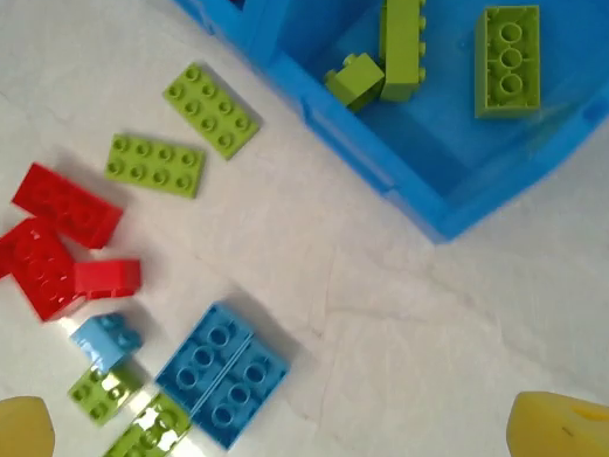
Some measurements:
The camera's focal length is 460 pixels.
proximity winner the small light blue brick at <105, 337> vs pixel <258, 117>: the small light blue brick at <105, 337>
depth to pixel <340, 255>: 305 mm
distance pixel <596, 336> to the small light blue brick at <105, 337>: 306 mm
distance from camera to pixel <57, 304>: 286 mm
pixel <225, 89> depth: 317 mm
